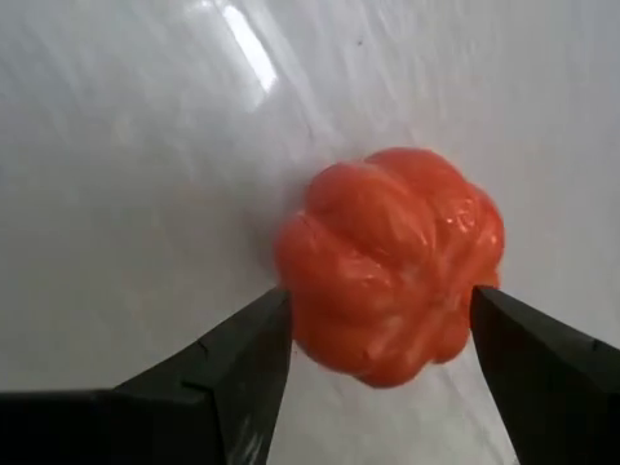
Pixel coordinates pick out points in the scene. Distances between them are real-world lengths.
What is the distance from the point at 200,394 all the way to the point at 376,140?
0.132 metres

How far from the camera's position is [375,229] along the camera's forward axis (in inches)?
4.69

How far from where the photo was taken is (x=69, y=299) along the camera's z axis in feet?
0.502

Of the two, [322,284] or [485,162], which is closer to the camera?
[322,284]

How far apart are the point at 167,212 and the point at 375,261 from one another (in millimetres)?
78

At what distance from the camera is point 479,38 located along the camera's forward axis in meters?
0.170

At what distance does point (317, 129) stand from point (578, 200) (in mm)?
143

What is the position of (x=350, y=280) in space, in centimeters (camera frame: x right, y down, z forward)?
(1.2, 1.4, 11.8)

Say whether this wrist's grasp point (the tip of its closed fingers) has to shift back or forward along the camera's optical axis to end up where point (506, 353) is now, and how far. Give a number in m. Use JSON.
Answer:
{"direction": "back", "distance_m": 0.024}

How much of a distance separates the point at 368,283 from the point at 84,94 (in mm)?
107

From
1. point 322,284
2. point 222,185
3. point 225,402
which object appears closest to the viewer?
point 225,402

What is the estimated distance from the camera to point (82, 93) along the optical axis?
0.139 metres

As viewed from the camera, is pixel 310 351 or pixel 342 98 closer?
pixel 310 351

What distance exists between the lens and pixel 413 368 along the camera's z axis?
128mm

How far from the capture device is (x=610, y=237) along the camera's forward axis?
0.217 meters

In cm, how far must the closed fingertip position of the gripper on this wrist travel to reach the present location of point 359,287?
1.2

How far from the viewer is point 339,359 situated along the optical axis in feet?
0.403

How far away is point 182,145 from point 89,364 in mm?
88

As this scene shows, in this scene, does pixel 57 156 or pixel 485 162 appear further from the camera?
pixel 485 162

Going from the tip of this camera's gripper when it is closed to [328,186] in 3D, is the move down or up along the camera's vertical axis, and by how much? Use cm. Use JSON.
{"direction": "up", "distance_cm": 3.4}

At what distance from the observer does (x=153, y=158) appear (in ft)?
0.487

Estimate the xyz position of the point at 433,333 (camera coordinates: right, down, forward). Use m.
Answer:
(0.039, 0.032, 0.129)

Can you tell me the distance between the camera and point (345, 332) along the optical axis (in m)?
0.122

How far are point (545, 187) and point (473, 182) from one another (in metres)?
0.043

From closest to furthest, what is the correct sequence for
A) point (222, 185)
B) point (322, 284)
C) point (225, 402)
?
point (225, 402), point (322, 284), point (222, 185)

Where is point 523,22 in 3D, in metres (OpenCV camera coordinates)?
(0.092, -0.090, 0.174)

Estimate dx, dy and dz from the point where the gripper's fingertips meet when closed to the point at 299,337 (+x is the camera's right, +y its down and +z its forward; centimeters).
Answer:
(-2.2, 1.3, 2.1)
